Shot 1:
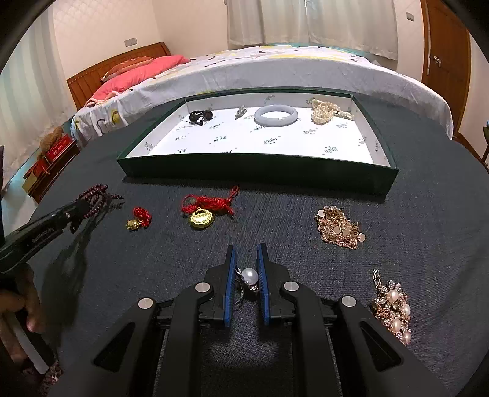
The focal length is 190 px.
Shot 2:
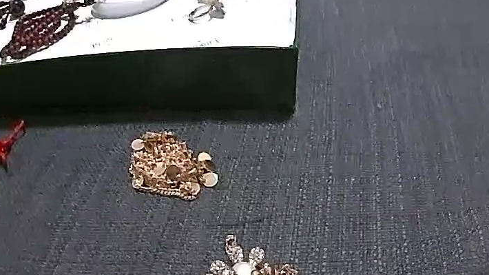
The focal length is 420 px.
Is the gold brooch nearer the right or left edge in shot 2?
left

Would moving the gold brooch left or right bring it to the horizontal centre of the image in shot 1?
left

